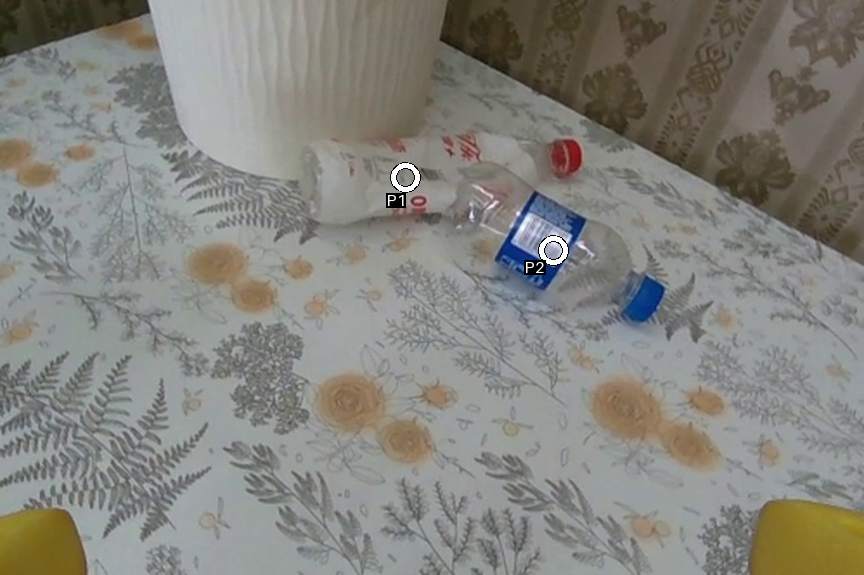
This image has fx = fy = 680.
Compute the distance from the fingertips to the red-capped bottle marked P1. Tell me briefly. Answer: About 431 mm.
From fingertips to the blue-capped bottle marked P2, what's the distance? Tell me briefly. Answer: My estimate: 372 mm.
